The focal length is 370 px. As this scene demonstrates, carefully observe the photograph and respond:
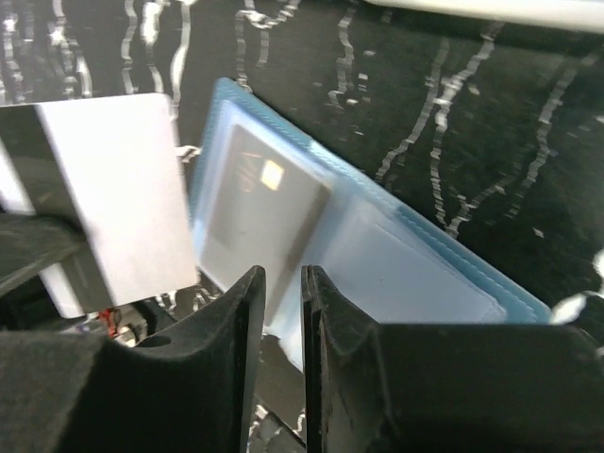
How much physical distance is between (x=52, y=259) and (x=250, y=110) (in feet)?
0.30

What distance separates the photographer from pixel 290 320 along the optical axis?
0.18m

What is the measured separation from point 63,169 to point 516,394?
0.13m

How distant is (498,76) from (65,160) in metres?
0.13

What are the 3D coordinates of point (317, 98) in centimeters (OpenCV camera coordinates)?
(0.6, -5.0, 14.2)

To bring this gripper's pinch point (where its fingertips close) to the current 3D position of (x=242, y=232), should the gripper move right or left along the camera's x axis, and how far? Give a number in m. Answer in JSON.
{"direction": "left", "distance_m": 0.020}

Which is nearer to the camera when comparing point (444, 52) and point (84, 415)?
point (84, 415)

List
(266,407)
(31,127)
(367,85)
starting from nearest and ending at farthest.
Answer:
(31,127)
(367,85)
(266,407)

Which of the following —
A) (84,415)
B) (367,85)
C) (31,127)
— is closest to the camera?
(84,415)

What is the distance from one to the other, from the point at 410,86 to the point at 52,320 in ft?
1.05

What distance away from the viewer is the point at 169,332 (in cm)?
7.8

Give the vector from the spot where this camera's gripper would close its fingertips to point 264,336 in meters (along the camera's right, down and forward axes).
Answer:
(-0.013, 0.042, 0.057)

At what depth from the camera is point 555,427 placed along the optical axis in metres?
0.03

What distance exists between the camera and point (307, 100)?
0.474 feet

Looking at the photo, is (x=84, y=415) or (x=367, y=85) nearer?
(x=84, y=415)

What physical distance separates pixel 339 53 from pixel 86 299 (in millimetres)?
133

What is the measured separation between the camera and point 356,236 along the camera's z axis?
14.0cm

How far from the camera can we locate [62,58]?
257mm

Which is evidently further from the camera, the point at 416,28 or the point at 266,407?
the point at 266,407

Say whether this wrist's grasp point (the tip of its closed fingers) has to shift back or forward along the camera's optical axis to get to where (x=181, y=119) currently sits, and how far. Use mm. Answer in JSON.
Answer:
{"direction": "forward", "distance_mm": 46}

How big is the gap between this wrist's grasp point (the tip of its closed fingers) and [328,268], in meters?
0.02

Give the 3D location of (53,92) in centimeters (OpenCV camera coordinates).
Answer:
(-19.2, -10.6, 28.3)

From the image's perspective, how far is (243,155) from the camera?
0.16 meters

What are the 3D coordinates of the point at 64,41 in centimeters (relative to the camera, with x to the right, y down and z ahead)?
(-16.0, -12.7, 24.7)

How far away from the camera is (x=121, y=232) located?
13.4cm

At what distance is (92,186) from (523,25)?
13.5 centimetres

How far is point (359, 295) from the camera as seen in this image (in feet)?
0.48
